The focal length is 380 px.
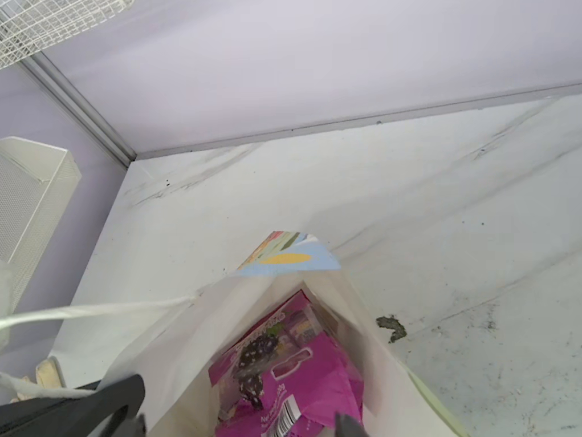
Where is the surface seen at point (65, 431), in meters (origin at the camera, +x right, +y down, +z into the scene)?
(-0.091, 0.080, 0.142)

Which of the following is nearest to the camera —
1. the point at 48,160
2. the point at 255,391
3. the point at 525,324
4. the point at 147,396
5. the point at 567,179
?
the point at 147,396

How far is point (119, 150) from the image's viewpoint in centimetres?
77.4

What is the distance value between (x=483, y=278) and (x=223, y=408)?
0.287 metres

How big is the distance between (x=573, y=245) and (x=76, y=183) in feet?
1.998

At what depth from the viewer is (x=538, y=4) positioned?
1.469 feet

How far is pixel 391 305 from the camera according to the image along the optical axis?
0.439 metres

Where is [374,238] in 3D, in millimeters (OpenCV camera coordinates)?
(97, 22, 486)

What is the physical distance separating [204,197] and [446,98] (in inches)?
14.89

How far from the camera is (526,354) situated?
1.244 feet

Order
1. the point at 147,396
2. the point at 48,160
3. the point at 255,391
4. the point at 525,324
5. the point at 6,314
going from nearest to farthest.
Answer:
the point at 6,314 → the point at 147,396 → the point at 255,391 → the point at 525,324 → the point at 48,160

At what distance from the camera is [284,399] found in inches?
11.68

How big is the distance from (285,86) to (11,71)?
45.7cm

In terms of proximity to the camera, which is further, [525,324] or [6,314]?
[525,324]

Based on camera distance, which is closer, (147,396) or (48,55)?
(147,396)

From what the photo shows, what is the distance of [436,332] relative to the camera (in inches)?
16.18

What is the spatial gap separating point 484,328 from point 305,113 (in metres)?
0.375

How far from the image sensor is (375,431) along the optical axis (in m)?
0.308

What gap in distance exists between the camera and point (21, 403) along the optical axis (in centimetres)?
15.0

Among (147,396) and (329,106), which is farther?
(329,106)

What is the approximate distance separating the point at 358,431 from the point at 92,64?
69.2 centimetres

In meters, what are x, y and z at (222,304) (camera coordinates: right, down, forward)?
(-0.043, 0.048, 0.228)

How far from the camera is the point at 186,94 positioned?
63.2 centimetres
